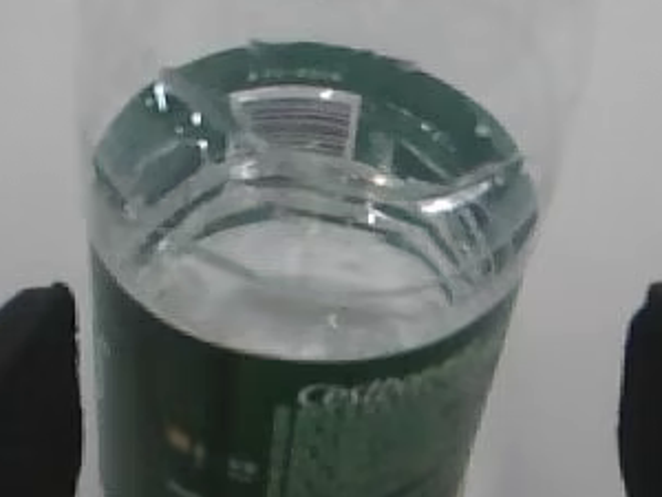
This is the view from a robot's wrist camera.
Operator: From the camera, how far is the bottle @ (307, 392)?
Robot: approx. 0.126m
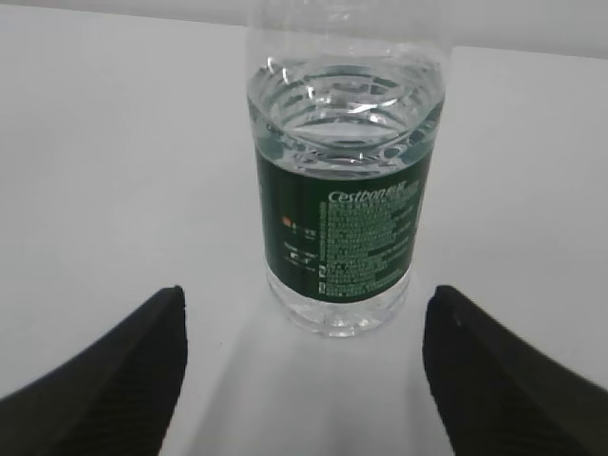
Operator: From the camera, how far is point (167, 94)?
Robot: approx. 0.344m
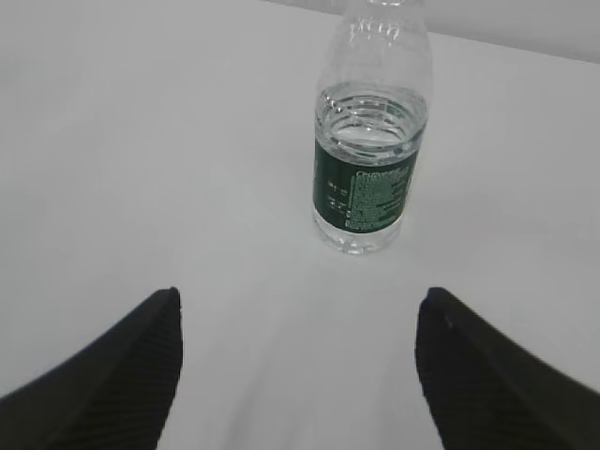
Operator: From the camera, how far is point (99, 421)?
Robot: approx. 0.072m
